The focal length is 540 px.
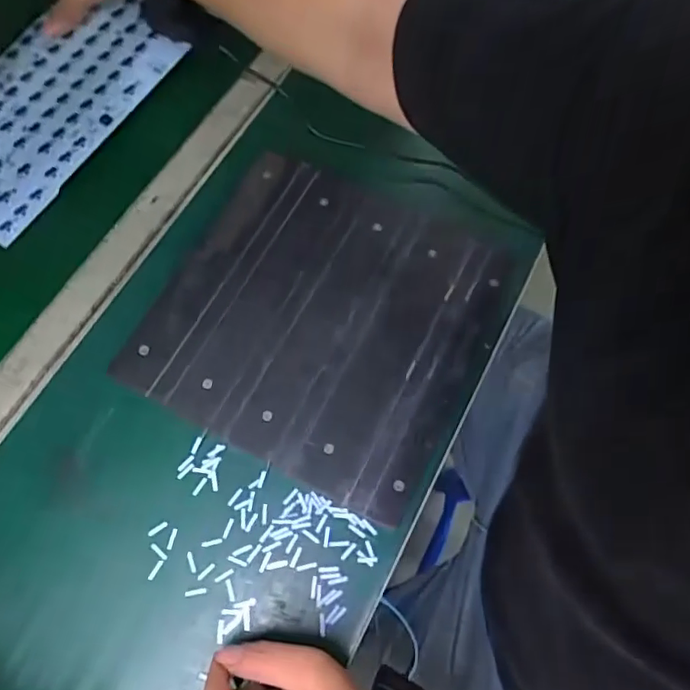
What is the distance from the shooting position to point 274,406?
41.0 centimetres

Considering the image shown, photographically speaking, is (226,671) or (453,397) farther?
(453,397)

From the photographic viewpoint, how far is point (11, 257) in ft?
1.71

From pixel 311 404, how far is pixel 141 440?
0.427 feet

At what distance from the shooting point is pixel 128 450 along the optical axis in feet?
1.32

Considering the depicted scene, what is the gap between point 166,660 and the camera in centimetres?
36.3

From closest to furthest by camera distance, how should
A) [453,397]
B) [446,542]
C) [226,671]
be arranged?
[226,671] → [453,397] → [446,542]

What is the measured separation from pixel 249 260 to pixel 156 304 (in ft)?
0.27

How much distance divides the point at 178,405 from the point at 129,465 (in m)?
0.06

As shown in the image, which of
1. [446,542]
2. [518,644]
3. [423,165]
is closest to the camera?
[518,644]

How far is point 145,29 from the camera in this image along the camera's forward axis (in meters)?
0.51

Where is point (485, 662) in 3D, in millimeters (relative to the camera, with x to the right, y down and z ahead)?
(129, 292, 497)

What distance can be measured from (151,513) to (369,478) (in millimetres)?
160

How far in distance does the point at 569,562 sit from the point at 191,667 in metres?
0.25

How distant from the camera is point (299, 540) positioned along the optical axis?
392 millimetres

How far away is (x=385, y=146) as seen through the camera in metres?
0.50

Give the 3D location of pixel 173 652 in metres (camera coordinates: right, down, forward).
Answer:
(-0.116, 0.207, 0.365)

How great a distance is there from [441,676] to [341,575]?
0.722 ft

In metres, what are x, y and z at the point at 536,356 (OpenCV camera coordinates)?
(0.209, 0.013, 0.590)

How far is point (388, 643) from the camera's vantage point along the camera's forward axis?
54.3cm

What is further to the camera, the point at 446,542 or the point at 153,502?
the point at 446,542

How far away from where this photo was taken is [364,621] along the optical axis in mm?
380

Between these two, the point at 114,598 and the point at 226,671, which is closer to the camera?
the point at 226,671
